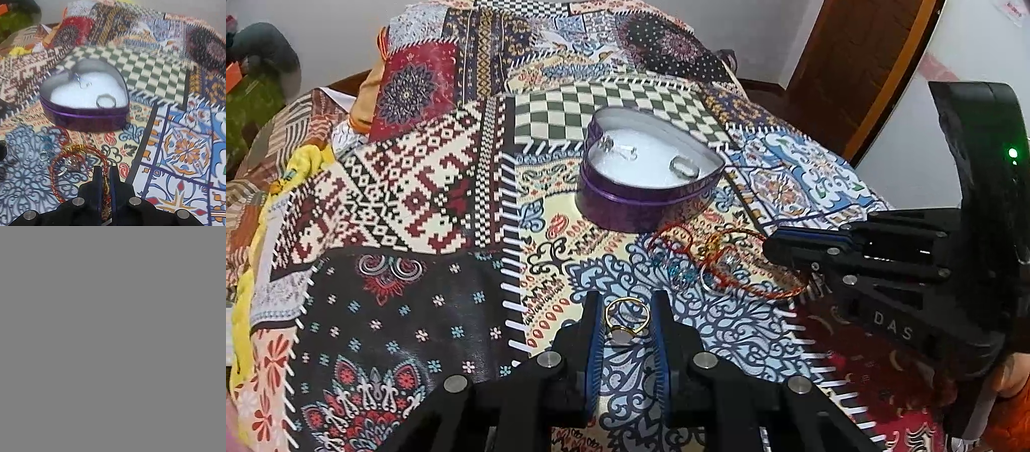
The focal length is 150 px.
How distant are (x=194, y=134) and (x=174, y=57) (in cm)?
16.9

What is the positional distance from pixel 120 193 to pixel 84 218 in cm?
2.9

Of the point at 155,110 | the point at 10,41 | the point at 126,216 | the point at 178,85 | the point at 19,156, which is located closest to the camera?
the point at 126,216

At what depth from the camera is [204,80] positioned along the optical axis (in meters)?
0.242

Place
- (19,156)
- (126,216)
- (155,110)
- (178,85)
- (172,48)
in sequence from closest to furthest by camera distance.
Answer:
(126,216)
(19,156)
(155,110)
(178,85)
(172,48)

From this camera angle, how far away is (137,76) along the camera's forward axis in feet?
0.750

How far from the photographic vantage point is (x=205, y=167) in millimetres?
138

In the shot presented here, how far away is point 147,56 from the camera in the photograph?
25.7 cm

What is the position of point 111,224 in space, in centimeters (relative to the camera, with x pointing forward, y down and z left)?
(9.4, 8.3, 0.0)

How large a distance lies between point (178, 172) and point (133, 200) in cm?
8.2

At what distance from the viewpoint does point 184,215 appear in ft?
0.194

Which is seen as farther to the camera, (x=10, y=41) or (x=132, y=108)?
(x=10, y=41)

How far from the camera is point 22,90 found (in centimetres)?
21.9

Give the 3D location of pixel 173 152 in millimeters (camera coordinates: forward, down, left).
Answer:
(150, 40, -64)

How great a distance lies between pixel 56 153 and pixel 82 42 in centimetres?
46.2

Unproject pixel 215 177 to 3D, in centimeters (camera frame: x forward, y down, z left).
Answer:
(13.0, 6.5, -11.3)

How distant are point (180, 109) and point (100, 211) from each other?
0.168 m

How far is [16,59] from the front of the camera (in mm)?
268

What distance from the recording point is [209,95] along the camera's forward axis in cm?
22.1

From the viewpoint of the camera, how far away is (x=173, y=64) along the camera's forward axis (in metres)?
0.251

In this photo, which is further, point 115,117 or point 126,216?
point 115,117

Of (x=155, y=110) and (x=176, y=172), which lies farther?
(x=155, y=110)

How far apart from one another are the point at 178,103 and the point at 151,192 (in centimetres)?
12.9
